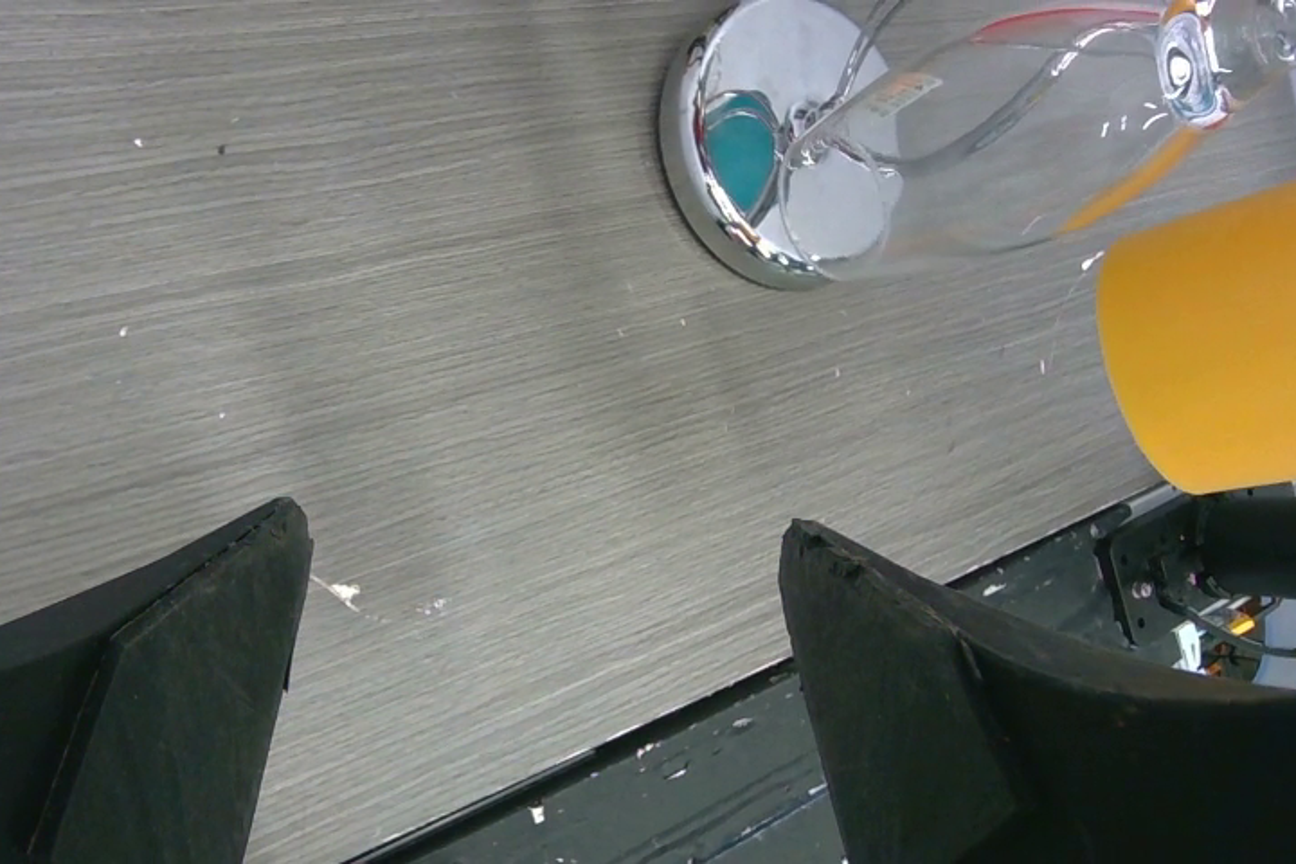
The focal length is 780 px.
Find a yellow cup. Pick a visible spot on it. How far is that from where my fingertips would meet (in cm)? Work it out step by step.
Where the fingertips would meet: at (546, 530), depth ≈ 14.9 cm
Yellow cup: at (1212, 279), depth ≈ 20.1 cm
Forward = object depth - fingertip depth = 20.1 - 14.9 = 5.2 cm
Right of the fingertips ≈ 17.3 cm
Down from the fingertips ≈ -5.9 cm
Distance = √(forward² + right² + down²) = √(5.2² + 17.3² + (-5.9)²) = 19.0 cm
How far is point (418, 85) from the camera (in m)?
0.337
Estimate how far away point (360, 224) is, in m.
0.323
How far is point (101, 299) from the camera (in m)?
0.284
